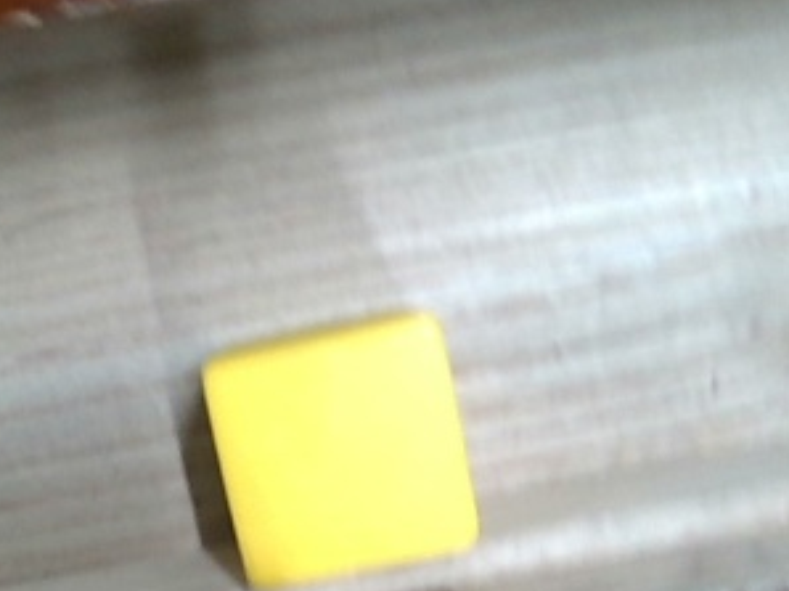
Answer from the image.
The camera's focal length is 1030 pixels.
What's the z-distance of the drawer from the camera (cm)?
about 24.8 cm
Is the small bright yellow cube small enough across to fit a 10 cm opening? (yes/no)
yes
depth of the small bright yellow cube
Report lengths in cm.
about 21.0 cm
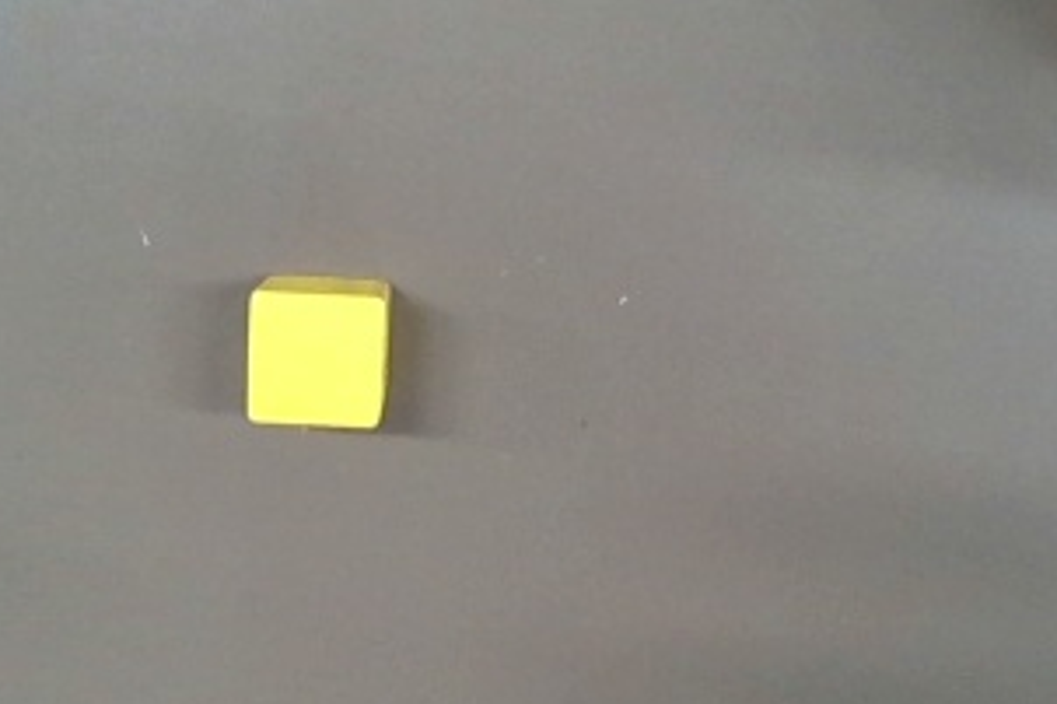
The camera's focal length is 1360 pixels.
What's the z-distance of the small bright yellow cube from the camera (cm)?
about 50.0 cm
